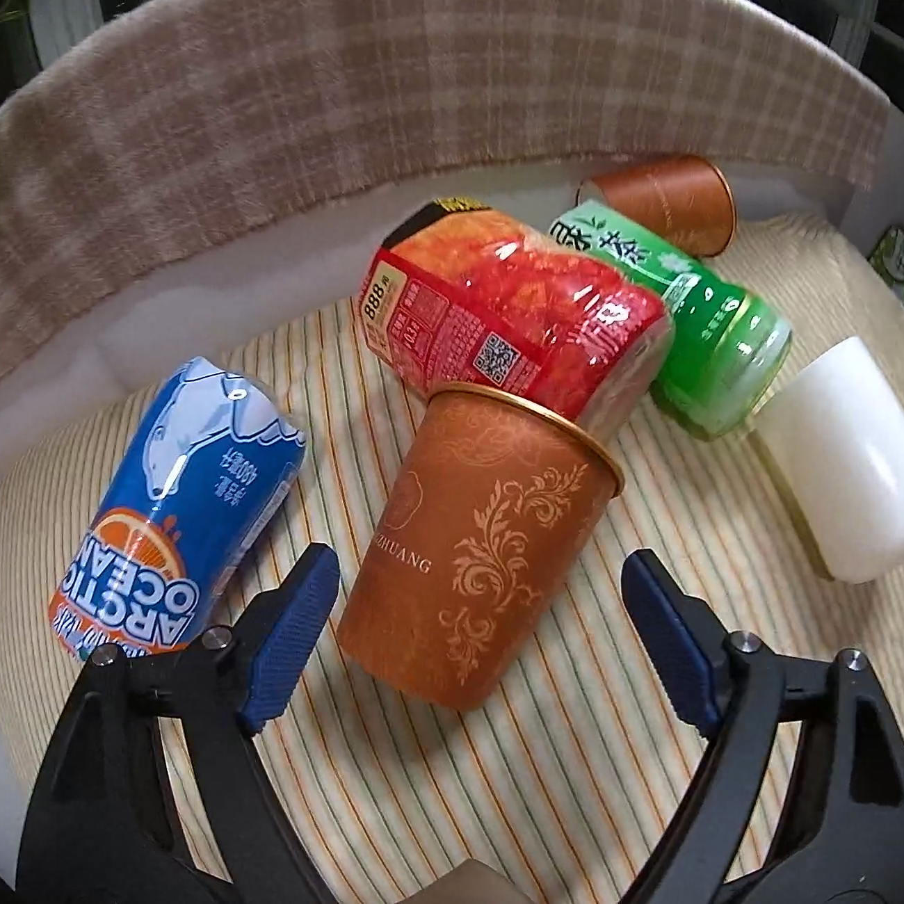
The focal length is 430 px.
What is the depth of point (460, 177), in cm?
19.4
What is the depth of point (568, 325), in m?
0.11
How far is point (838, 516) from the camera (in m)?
0.13
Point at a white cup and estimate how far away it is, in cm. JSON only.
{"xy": [837, 431], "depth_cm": 12.8}
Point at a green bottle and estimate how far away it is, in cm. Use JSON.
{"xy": [729, 350], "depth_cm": 14.4}
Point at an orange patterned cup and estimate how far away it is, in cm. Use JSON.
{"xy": [501, 491], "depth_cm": 11.0}
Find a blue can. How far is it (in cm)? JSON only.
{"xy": [211, 462], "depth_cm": 12.1}
